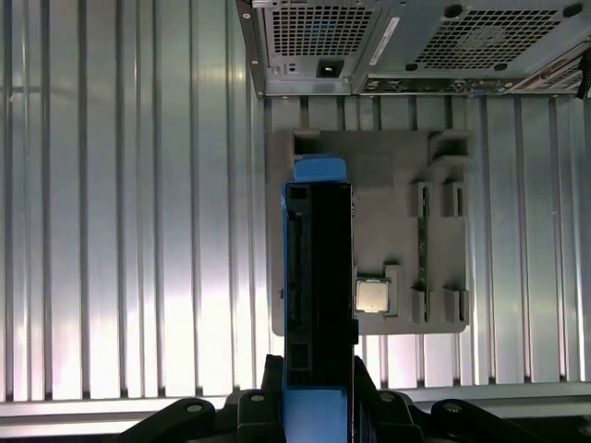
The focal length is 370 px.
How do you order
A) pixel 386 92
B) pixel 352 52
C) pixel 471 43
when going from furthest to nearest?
pixel 386 92 > pixel 352 52 > pixel 471 43

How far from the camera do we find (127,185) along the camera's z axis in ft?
1.275

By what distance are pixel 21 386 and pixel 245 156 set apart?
34.1 cm

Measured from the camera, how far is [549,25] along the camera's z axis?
0.263m

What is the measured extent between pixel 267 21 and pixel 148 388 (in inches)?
14.60

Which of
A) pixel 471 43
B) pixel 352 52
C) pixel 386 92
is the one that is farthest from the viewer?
pixel 386 92

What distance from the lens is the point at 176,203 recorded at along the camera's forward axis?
0.390 m

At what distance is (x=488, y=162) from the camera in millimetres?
400

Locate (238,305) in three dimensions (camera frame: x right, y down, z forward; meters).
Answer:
(-0.061, 0.086, 0.391)

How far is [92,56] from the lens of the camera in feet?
1.278

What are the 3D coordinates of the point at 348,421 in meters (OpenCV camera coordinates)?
(0.018, 0.066, 0.122)

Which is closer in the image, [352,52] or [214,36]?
[352,52]

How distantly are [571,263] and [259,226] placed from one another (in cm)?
34.8

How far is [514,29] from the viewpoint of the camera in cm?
26.8

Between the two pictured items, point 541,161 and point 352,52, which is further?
point 541,161

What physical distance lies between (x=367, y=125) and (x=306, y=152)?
0.258 feet

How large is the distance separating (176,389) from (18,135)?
0.320m

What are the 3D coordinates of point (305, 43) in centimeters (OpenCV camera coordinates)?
(0.8, -15.4, 30.8)

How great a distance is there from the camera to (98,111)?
0.389 m

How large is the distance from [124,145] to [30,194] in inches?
4.44

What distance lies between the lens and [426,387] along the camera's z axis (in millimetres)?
396

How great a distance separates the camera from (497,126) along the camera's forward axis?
0.401 metres

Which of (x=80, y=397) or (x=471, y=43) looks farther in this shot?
(x=80, y=397)
